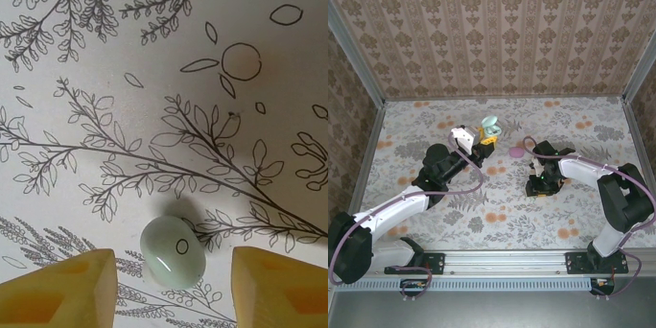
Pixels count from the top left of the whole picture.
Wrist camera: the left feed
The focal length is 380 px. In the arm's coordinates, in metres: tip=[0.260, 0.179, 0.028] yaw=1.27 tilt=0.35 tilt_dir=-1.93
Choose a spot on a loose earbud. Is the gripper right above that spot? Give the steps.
Loose earbud: pixel (171, 250)
Spot straight below the gripper: (183, 245)
Offset right in the image ≈ -0.003 m
Offset up in the image ≈ -0.001 m
Image right, in the arm's axes = (cos(yaw), sin(yaw)) = (cos(1.27), sin(1.27)) = (0.296, 0.955)
Image up, in the arm's axes = (-sin(yaw), cos(yaw)) = (-0.955, 0.296)
Move = offset right × image right + offset up × image up = -0.003 × (0.296, 0.955) + (-0.001) × (-0.955, 0.296) = (0.000, -0.003) m
New position = tip + move = (0.260, 0.179) + (0.000, -0.003) = (0.260, 0.176) m
Length of the move = √(0.000² + (-0.003)²) = 0.003 m
Lined up (within 0.02 m)? 0.003 < 0.02, so yes
